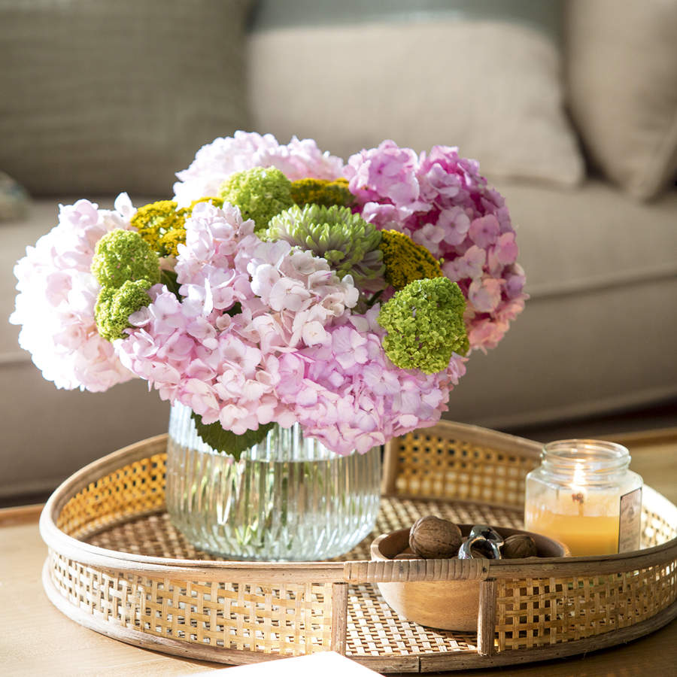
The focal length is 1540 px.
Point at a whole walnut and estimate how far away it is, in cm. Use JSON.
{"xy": [435, 538], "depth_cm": 106.7}
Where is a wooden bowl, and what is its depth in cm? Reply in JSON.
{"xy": [447, 592], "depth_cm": 104.2}
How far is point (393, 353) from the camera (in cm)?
101.9
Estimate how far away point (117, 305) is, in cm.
102.4
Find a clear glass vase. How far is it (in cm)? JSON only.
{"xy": [269, 495], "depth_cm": 114.5}
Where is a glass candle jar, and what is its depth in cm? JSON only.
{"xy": [586, 496], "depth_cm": 115.0}
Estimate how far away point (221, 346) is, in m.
1.019
